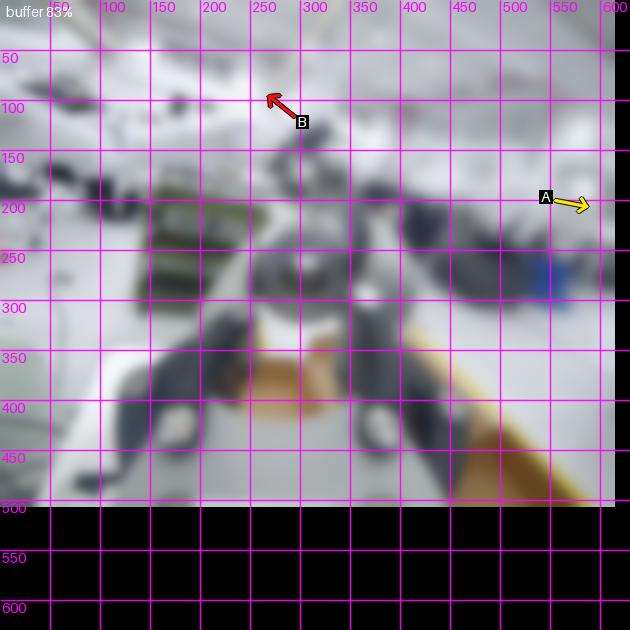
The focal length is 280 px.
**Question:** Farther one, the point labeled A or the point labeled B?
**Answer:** The point labeled B

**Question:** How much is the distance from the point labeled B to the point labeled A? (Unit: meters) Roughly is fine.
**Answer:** 6.8 m

